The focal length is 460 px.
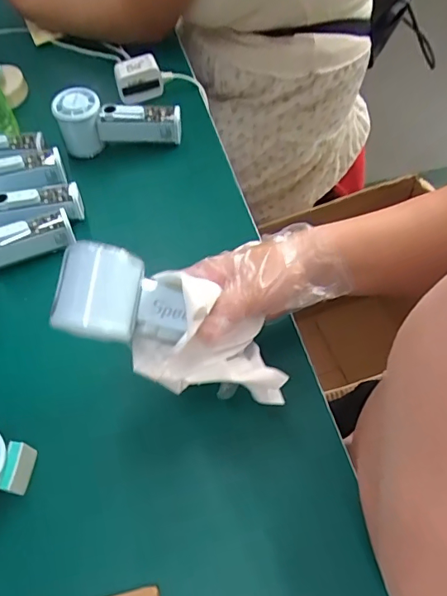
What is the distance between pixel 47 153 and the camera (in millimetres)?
560

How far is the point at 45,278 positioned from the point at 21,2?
0.56 meters

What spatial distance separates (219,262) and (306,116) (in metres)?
0.58

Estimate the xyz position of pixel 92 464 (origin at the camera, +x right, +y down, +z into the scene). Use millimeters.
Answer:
(-129, 164, 423)

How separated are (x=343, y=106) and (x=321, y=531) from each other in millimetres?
732

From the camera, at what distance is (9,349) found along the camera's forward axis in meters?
0.54

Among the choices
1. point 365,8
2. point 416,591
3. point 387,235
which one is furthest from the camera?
point 365,8

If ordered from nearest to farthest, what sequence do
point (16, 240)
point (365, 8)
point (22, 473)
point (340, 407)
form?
point (22, 473) < point (16, 240) < point (340, 407) < point (365, 8)

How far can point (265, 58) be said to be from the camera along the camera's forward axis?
2.550ft

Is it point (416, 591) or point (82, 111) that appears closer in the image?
point (416, 591)

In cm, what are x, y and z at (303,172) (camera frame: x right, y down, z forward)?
(14.8, -23.2, 94.4)

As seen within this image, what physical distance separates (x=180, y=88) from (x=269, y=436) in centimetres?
47.7

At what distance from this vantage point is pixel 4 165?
1.773 ft

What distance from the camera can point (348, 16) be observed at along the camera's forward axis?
2.594 ft

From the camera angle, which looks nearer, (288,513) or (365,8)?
(288,513)

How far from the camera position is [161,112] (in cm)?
57.6

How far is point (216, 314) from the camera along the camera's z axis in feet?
1.10

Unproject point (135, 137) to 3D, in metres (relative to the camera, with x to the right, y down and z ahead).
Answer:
(-0.112, -0.193, 0.595)

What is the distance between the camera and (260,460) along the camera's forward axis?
0.39m

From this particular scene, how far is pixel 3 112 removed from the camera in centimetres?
62.1

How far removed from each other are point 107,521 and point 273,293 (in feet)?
0.80

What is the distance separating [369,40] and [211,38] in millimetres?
250

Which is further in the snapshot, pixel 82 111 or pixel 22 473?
pixel 82 111
